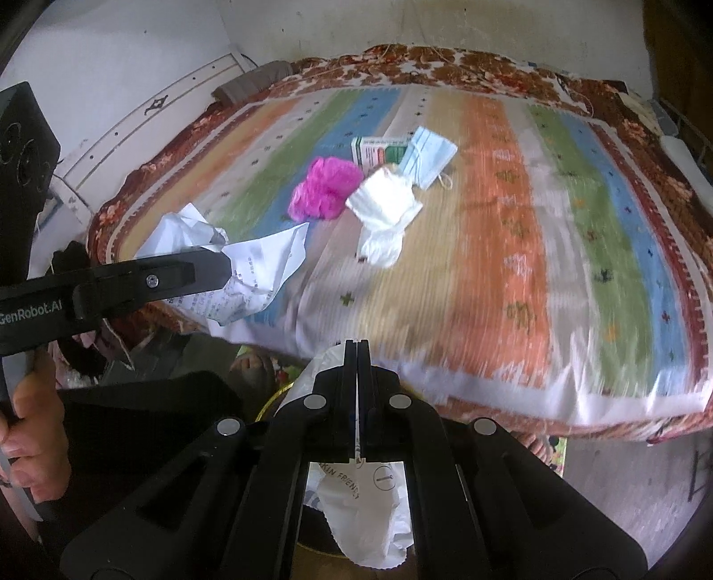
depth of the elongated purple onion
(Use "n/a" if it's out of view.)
n/a

Of the two, the pink bag and point 254,114, which is closest to the camera? (Use "n/a" if it's out of view.)
The pink bag.

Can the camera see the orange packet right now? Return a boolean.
False

striped bedspread visible? Return a boolean.
True

